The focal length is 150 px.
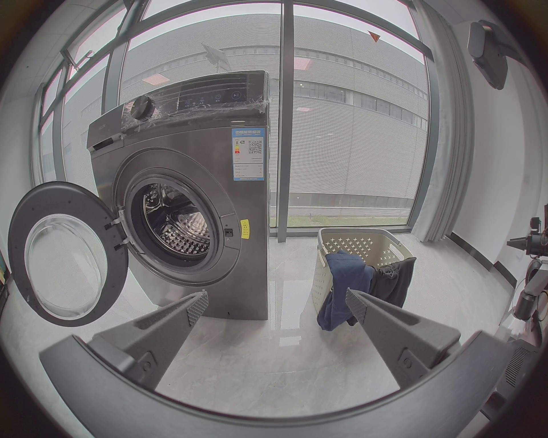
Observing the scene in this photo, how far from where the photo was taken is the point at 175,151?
0.278m

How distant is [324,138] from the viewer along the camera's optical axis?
0.978 meters

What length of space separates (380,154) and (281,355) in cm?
149.7

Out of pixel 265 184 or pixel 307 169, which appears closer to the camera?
pixel 265 184

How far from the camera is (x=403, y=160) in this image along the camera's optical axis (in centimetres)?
105.0

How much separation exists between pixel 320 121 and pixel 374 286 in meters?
1.060

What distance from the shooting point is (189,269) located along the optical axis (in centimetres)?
43.2

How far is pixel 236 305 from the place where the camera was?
0.510 meters

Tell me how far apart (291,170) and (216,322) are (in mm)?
1053

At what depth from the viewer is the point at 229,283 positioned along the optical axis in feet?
1.480

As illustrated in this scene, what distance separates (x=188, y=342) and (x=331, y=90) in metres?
1.674

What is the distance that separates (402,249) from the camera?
507 mm

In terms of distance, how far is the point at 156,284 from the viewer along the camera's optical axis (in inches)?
18.82

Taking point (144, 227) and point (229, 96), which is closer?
point (229, 96)

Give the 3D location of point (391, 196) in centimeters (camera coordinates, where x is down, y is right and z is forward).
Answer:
(-22.3, 113.5, 120.0)

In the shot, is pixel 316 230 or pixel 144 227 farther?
pixel 316 230

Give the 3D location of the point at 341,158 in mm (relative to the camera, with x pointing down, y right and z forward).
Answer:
(-473, 522, 1044)

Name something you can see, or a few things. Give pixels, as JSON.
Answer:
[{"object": "perforated metal drum", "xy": [174, 225]}]
